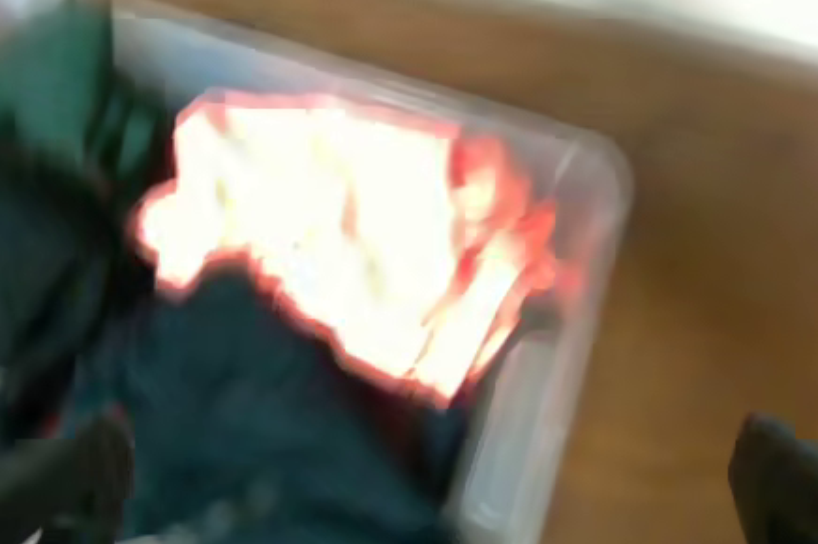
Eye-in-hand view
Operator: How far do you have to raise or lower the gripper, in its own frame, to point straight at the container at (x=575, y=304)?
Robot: The up/down offset of the container at (x=575, y=304) from the tool axis, in the gripper's frame, is 90 millimeters down.
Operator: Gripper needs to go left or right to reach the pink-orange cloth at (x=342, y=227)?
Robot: Left!
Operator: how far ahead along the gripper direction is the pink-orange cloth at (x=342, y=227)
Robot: Around 213 millimeters to go.
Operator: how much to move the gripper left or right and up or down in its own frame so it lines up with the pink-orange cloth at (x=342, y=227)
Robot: You'd move 46 millimeters to the left and 56 millimeters down.
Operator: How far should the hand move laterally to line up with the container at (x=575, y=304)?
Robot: Around 72 millimeters to the right.
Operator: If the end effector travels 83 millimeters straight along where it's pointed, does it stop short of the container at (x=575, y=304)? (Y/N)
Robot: Y
